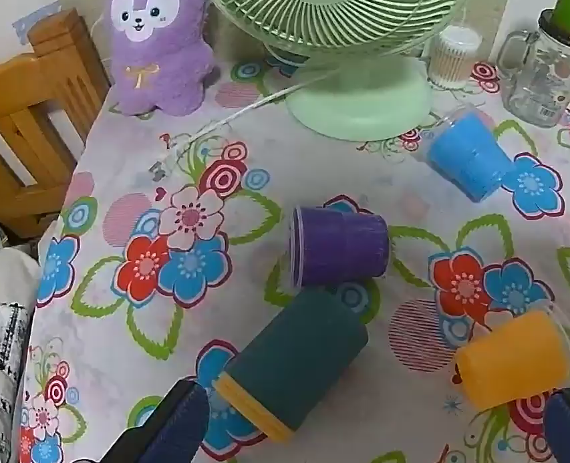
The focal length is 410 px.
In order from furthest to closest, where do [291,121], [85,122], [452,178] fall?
[85,122] → [291,121] → [452,178]

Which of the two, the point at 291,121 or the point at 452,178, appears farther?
the point at 291,121

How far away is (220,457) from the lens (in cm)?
28.4

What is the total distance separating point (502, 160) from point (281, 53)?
317 mm

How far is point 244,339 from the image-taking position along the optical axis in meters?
0.33

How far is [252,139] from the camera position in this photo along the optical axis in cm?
45.3

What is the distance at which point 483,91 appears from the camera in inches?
18.49

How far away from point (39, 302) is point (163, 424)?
1.218ft

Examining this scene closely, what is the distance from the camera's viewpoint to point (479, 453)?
258 mm

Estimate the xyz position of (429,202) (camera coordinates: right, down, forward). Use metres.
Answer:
(0.140, -0.030, 0.385)

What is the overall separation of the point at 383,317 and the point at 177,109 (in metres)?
0.35

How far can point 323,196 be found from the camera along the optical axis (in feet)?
1.31

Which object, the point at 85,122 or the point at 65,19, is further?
the point at 85,122

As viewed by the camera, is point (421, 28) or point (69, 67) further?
point (69, 67)

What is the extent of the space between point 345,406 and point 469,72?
0.42m

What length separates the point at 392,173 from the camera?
0.41 metres

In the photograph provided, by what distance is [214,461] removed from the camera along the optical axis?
0.28 m

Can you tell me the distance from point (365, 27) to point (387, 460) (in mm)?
328

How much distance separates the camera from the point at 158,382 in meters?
0.32

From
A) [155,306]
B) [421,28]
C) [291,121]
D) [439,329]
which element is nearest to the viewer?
[421,28]

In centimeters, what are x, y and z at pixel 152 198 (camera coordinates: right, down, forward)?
(-14.4, -3.6, 42.5)

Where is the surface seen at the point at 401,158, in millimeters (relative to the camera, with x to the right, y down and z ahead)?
(121, -78, 418)

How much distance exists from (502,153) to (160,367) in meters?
0.37
